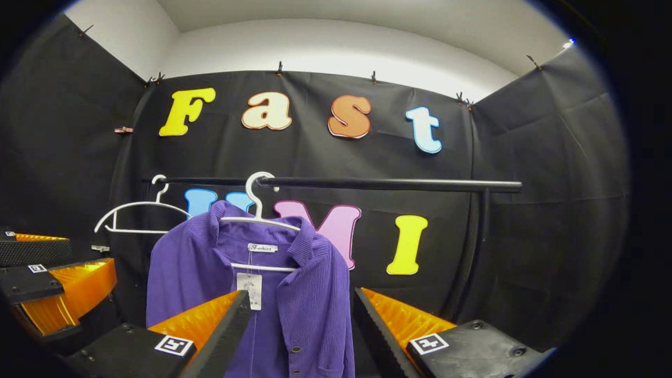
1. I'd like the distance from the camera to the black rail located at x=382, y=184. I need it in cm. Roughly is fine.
32 centimeters.
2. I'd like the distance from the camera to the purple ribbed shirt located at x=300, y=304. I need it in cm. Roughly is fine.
39 centimeters.
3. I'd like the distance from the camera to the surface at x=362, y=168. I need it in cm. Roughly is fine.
97 centimeters.
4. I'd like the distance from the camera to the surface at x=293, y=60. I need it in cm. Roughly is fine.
120 centimeters.
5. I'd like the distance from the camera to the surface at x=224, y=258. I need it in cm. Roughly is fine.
30 centimeters.
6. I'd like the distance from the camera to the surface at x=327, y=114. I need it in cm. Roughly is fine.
98 centimeters.
